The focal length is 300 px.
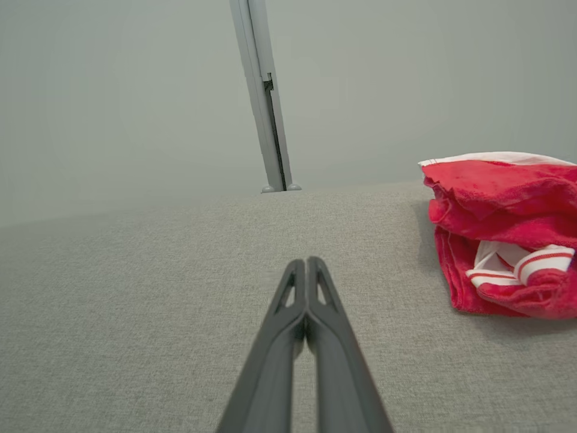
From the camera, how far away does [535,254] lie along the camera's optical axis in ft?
0.576

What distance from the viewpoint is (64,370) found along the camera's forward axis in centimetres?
21.3

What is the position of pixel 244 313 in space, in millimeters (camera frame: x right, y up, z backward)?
(-34, -77, -232)

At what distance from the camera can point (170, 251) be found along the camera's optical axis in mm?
335

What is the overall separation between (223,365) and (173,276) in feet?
0.412

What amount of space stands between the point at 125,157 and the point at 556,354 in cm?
93.2

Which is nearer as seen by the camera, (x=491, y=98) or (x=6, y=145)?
(x=491, y=98)

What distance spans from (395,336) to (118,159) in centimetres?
87.1

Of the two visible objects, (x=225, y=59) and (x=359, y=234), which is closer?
(x=359, y=234)

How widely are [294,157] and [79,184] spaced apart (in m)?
0.640

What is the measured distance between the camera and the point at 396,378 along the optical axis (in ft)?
0.551

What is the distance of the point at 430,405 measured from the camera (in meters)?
0.152

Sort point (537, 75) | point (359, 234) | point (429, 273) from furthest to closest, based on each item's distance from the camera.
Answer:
point (537, 75)
point (359, 234)
point (429, 273)

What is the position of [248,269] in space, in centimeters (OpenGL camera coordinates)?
(-3.8, -5.1, -28.1)

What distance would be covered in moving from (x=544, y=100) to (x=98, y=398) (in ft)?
3.029

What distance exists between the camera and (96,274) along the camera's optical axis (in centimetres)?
32.2

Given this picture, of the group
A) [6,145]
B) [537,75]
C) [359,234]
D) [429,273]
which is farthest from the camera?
[6,145]

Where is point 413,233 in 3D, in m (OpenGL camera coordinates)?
(0.129, -0.017, -0.298)

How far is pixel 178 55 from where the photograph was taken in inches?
27.60

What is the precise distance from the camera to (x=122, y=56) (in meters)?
0.714

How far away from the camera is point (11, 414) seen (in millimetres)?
189

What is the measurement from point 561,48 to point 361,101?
0.427 meters

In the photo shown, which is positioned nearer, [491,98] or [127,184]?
[491,98]
